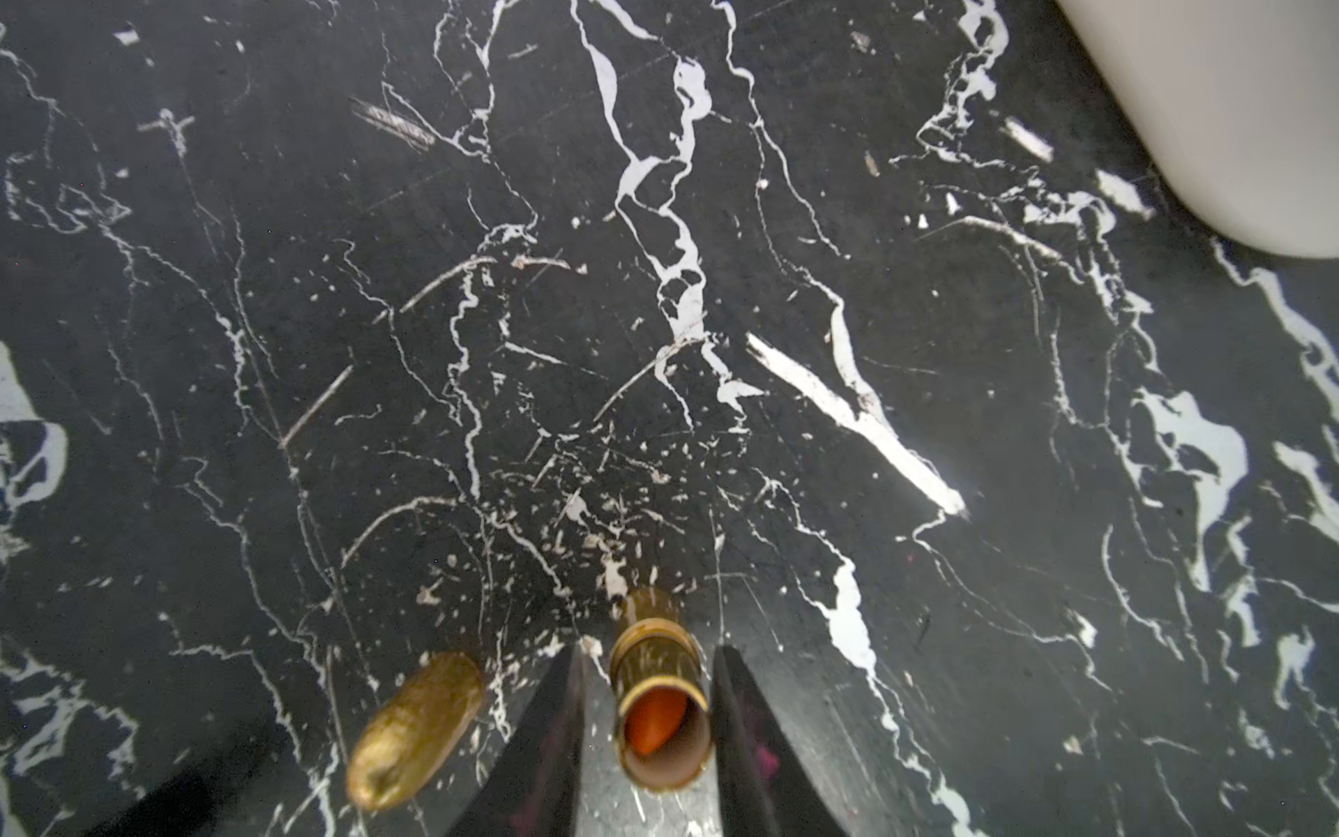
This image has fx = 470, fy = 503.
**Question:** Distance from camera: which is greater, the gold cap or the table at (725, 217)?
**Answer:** The table

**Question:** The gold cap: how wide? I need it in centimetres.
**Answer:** About 1.8 cm

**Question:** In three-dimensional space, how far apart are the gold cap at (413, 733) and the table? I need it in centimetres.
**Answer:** About 14.9 cm

